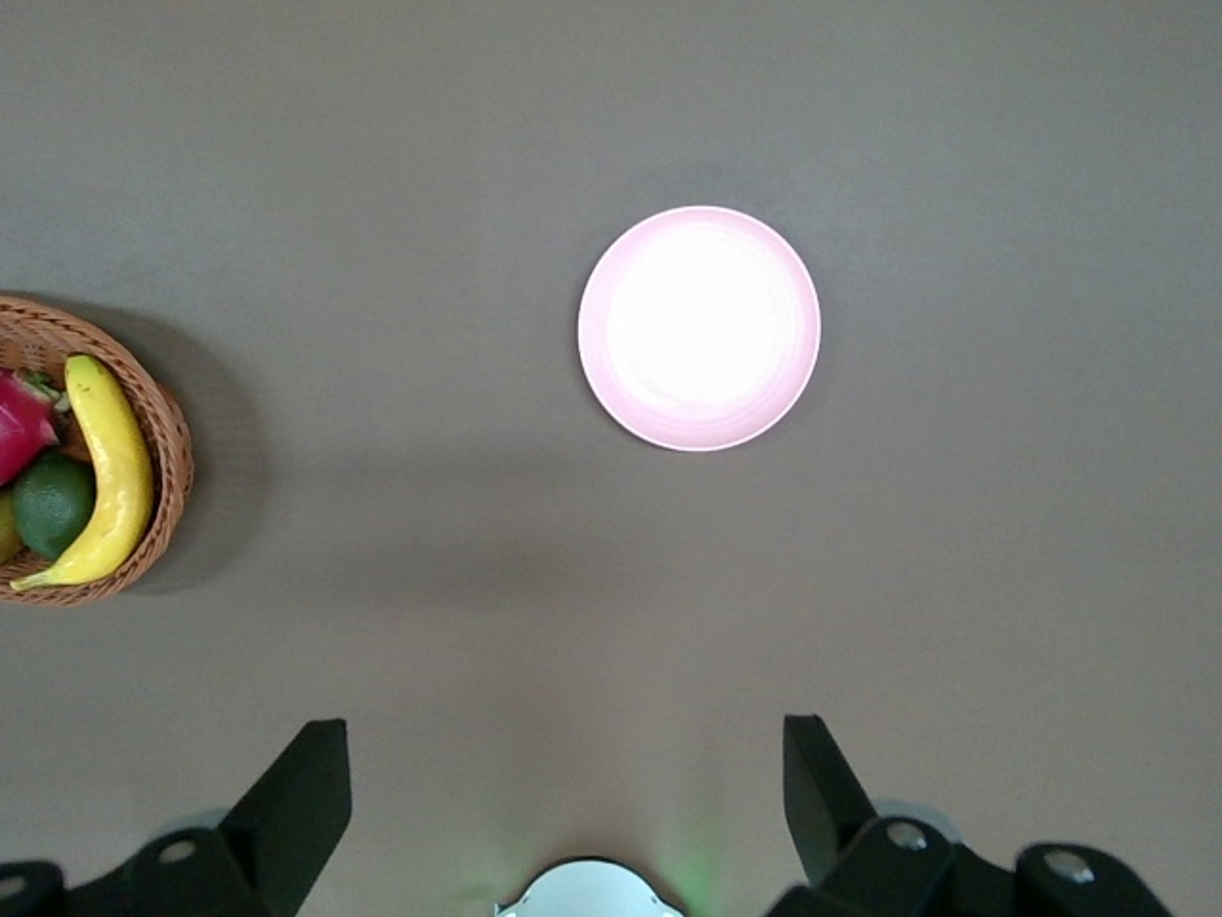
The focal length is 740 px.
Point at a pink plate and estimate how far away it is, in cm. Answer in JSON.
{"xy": [701, 329], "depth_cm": 61.5}
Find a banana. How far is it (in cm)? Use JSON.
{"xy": [107, 470], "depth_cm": 57.4}
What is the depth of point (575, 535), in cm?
65.6
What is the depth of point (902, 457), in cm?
64.2
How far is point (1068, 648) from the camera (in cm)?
67.5
